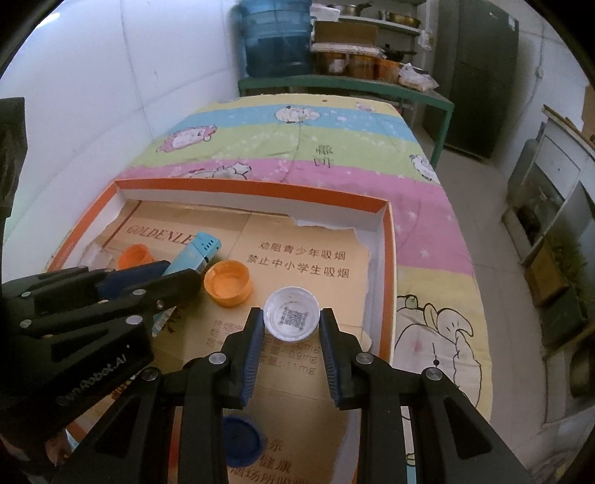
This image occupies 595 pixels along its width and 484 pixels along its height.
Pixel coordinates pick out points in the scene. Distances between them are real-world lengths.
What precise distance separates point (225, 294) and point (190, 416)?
0.095m

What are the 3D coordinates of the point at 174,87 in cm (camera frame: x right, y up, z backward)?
(-28.2, 39.7, -38.3)

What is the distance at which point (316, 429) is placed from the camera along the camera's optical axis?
0.096 m

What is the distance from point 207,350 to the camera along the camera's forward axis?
123 millimetres

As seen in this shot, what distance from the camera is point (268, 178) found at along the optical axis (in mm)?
232

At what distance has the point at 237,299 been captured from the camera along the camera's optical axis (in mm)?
136

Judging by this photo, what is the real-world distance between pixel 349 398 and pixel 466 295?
0.469 feet

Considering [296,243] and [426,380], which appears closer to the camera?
[426,380]

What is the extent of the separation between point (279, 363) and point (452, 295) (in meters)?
0.136

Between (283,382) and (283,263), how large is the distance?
8.0 cm

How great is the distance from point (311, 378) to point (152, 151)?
0.420 metres

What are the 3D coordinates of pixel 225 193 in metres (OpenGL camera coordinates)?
(-0.060, 0.054, -0.190)

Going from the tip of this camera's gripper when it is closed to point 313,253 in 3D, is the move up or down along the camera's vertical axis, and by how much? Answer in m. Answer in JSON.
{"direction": "up", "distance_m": 0.038}

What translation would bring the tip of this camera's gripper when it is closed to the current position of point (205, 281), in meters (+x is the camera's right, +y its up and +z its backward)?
(-0.057, 0.019, -0.009)

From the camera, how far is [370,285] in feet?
0.476

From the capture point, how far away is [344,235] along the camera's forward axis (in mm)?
173

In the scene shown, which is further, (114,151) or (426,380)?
(114,151)

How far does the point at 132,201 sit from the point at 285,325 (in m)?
0.242

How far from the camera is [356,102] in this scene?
435mm

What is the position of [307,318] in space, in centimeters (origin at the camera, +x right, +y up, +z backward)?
(0.8, -3.5, -12.2)

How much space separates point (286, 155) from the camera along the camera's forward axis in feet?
0.868

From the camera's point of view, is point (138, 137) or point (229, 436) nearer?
point (229, 436)

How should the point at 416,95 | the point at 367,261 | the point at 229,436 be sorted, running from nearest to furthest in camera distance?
the point at 229,436 → the point at 367,261 → the point at 416,95

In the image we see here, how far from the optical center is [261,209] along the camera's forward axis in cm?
19.2

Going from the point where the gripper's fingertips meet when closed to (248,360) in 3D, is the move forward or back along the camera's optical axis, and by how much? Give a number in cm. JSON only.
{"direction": "back", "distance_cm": 4.7}

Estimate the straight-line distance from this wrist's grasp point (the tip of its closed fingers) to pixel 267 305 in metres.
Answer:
0.019

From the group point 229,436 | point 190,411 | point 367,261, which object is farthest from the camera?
point 367,261
